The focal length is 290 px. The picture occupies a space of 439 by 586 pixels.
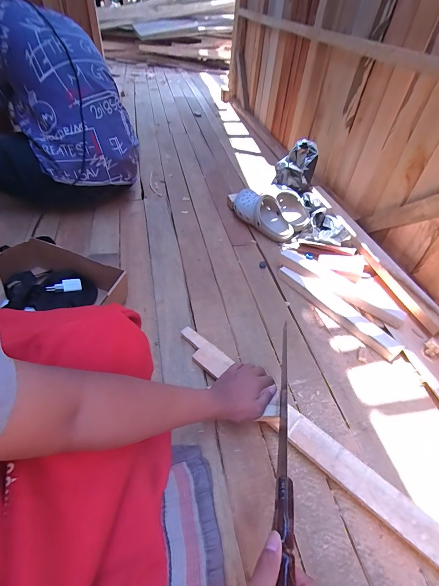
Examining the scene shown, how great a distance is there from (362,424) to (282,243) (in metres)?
0.59

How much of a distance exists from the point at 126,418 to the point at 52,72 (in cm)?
97.8

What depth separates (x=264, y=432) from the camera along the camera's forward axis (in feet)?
1.86

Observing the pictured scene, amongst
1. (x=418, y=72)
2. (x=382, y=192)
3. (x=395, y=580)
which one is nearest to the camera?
(x=395, y=580)

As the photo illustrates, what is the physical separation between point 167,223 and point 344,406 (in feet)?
2.59

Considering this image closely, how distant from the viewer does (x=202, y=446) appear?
538 mm

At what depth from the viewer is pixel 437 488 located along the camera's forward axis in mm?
522

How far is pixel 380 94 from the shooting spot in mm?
909

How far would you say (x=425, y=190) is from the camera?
79.7cm

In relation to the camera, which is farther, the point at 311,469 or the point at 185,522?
the point at 311,469

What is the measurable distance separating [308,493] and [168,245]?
744 millimetres

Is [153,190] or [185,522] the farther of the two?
[153,190]

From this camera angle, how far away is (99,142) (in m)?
0.91

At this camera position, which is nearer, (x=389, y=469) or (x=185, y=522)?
(x=185, y=522)

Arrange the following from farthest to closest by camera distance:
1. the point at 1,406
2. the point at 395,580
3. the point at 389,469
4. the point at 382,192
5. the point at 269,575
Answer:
the point at 382,192
the point at 389,469
the point at 395,580
the point at 269,575
the point at 1,406

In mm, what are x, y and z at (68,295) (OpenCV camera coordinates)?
(-367, 6, 704)

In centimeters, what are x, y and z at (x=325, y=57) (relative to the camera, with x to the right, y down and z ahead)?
(41.6, -92.2, 113.3)

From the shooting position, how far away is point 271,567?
28.1 cm

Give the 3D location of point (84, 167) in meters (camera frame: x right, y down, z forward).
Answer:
(-0.423, -0.393, 0.907)

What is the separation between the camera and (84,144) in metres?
0.90

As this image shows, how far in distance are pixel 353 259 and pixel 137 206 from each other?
78.3cm

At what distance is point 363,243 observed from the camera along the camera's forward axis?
92.6 cm

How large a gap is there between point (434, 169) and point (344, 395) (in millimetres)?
641
